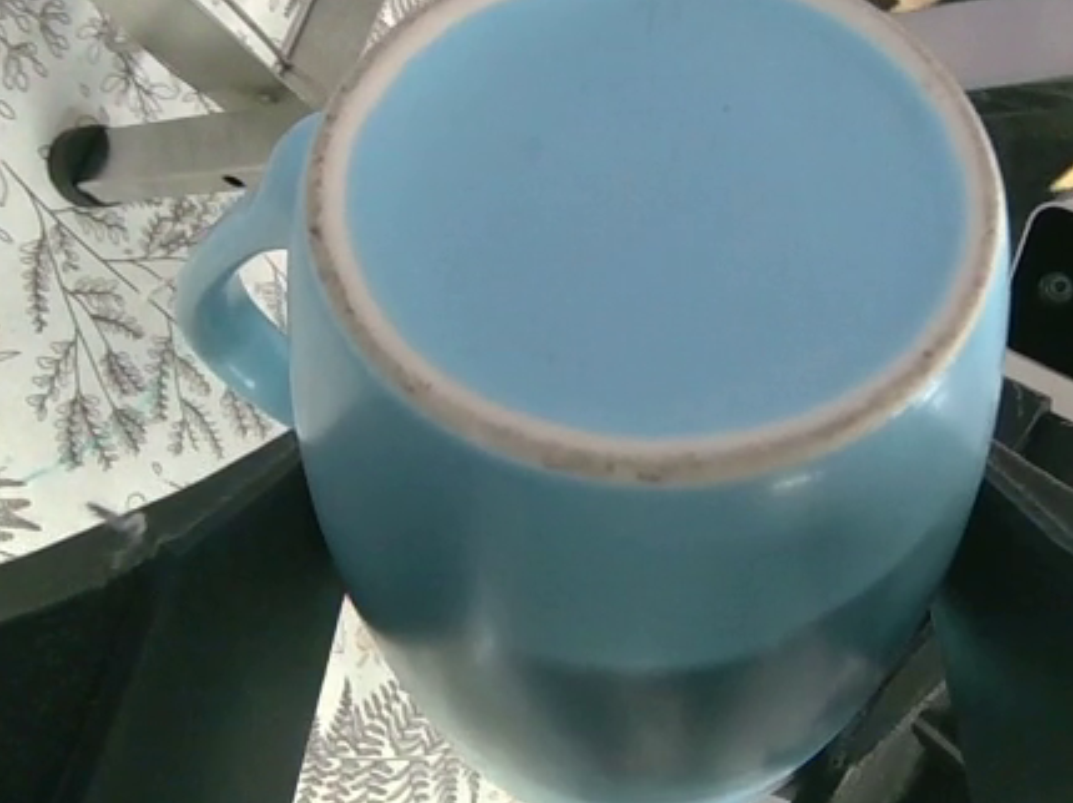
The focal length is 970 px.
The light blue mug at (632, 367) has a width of 8.4 cm.
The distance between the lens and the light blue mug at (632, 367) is 7.8 cm.
